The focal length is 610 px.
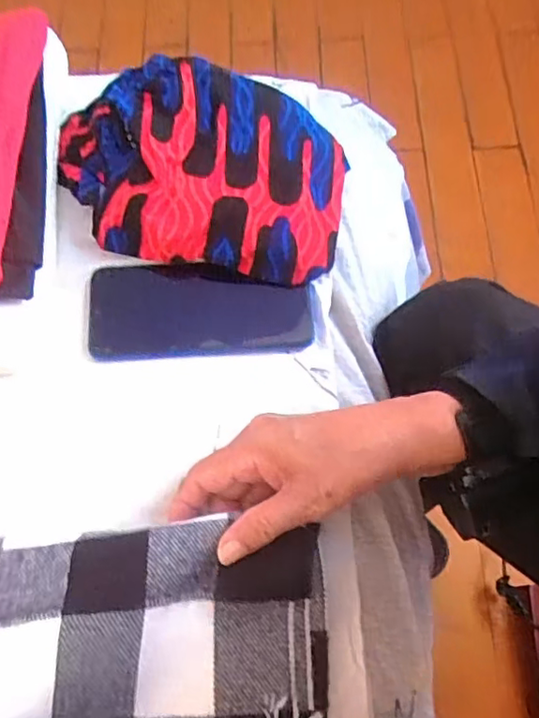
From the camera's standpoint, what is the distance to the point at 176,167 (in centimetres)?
47.9

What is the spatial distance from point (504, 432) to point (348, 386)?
12.5 cm

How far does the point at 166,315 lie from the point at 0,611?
0.238 m

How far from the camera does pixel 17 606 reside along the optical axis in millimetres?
325

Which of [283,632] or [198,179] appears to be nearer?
[283,632]

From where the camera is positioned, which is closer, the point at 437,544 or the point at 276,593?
the point at 276,593

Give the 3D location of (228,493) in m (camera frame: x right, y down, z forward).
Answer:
(-0.027, 0.087, 0.385)

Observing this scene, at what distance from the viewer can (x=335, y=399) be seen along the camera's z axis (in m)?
0.437

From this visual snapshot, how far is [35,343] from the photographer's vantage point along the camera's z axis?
45.6cm

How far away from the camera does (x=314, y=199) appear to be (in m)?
0.489

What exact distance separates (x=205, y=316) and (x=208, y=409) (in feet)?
0.243

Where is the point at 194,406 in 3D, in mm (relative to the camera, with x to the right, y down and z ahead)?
(-54, 36, 444)

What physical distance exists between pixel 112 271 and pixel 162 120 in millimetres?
117

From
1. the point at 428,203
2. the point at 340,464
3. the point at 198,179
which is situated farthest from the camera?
the point at 428,203

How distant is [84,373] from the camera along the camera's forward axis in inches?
17.62

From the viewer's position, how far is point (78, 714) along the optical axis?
311 millimetres

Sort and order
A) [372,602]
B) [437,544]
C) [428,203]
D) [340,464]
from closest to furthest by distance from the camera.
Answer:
1. [340,464]
2. [372,602]
3. [437,544]
4. [428,203]

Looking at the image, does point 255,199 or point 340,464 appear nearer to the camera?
point 340,464

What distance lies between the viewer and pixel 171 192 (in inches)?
18.42

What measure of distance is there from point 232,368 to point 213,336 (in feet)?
0.091

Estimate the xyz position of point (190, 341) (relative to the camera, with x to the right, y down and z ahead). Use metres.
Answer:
(-0.057, -0.012, 0.452)

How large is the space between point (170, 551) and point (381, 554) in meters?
0.153

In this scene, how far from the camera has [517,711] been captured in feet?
2.450
